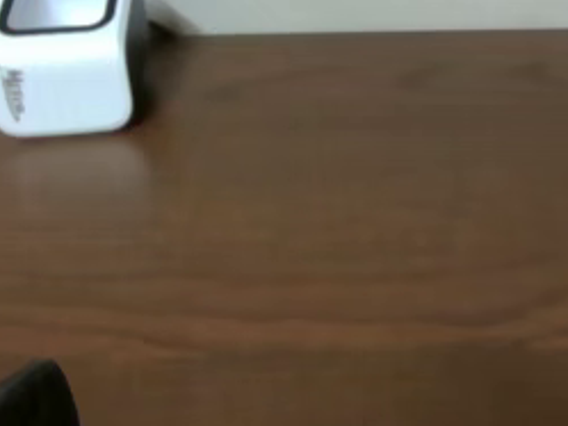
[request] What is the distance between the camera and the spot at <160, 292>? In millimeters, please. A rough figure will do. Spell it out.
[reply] three hundred seventy-seven millimetres
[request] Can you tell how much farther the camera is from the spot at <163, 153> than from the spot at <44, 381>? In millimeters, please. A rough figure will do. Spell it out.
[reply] three hundred eighty-one millimetres
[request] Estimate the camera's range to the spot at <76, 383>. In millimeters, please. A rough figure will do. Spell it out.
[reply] three hundred thirty-eight millimetres
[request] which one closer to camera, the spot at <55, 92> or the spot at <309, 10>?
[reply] the spot at <55, 92>
